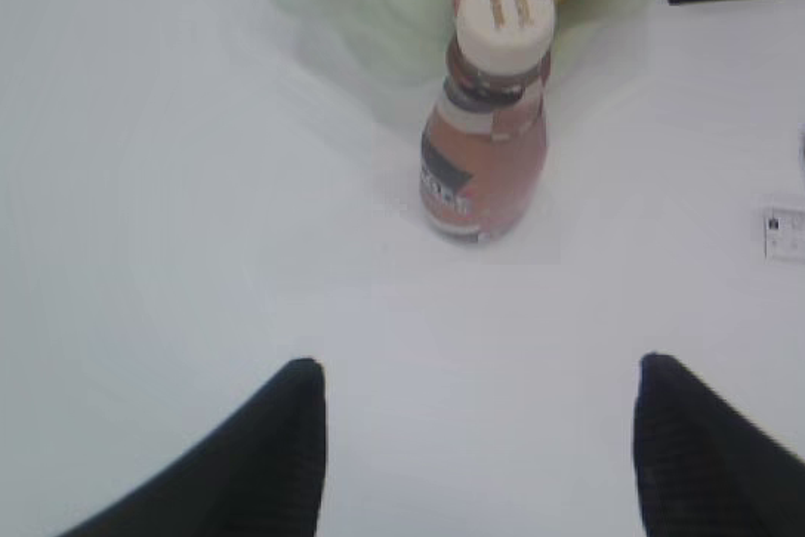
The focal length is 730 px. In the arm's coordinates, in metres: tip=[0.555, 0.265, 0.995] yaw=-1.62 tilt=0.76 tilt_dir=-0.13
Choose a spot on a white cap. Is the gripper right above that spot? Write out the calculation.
White cap: pixel (506, 8)
Going straight down, the gripper lands at: (432, 475)
Offset right in the image: about 0.013 m
Offset up in the image: about 0.134 m
Image right, in the arm's axes = (cos(yaw), sin(yaw)) = (cos(-1.62), sin(-1.62)) = (-0.049, -0.999)
Image up, in the arm's axes = (-sin(yaw), cos(yaw)) = (0.999, -0.049)
Move = offset right * image right + offset up * image up = 0.013 * (-0.049, -0.999) + 0.134 * (0.999, -0.049) = (0.133, -0.020) m
New position = tip + move = (0.555, 0.265) + (0.133, -0.020) = (0.688, 0.245) m
Distance to move = sqrt(0.133^2 + (-0.020)^2) = 0.134 m
Lined up (within 0.02 m)? 0.134 >= 0.02, so no
